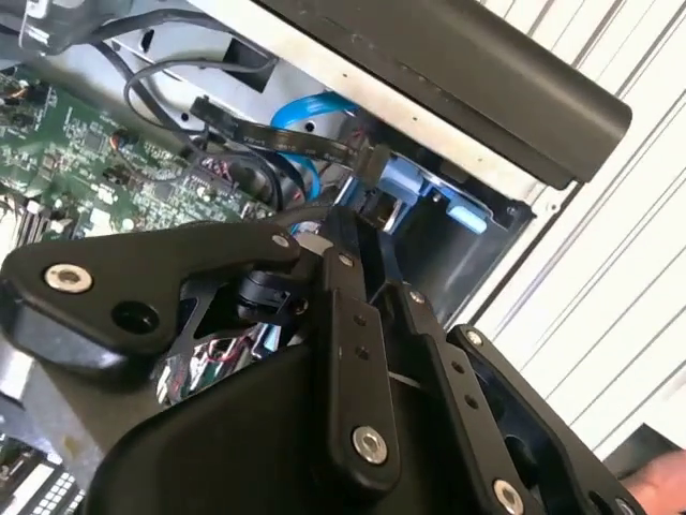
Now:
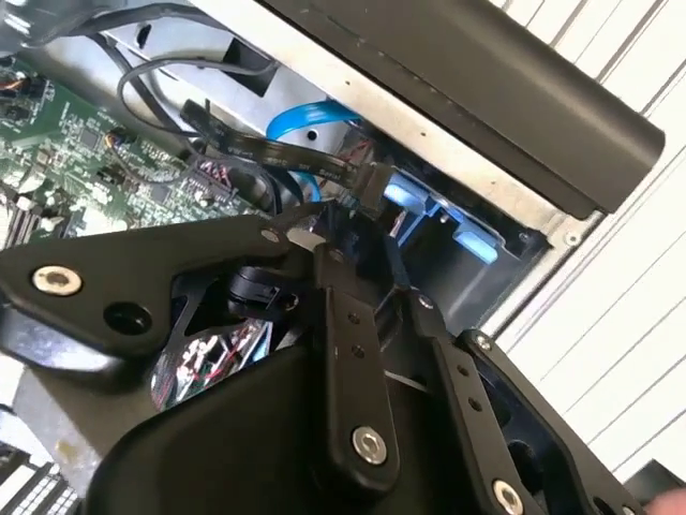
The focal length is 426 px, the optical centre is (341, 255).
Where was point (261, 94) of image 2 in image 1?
[260, 91]
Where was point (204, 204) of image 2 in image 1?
[207, 199]
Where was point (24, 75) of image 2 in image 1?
[27, 83]
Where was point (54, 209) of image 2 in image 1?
[61, 212]
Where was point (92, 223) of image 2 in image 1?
[99, 223]
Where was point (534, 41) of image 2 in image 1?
[513, 32]
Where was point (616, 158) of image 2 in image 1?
[589, 132]
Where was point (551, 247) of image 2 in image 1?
[534, 216]
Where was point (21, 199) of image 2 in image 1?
[31, 202]
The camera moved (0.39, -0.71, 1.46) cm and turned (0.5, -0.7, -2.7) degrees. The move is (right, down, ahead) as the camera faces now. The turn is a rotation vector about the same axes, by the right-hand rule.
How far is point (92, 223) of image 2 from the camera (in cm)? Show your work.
Same point in image 1: (99, 223)
Lens distortion: small
With the camera's turn undone = (99, 223) rotated by (-0.5, 0.7, 2.7) degrees = (108, 216)
Shift in x = 108 − 92 = 16 px
Pixels from centre = 108 − 341 = -233 px
Depth = (focal length × move right − pixels from centre × move ahead) / shift = (426 × 0.39 − (-233) × 1.46) / 16 = (166.14 − (-340.18)) / 16 = 506.32 / 16 = 31.6 cm
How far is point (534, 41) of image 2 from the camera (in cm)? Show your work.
Same point in image 1: (513, 32)
Lens distortion: small
With the camera's turn undone = (513, 32) rotated by (-0.5, 0.7, 2.7) degrees = (529, 44)
Shift in x = 529 − 534 = -5 px, too small to triangulate
Depth by eye ≈ 13.1 cm
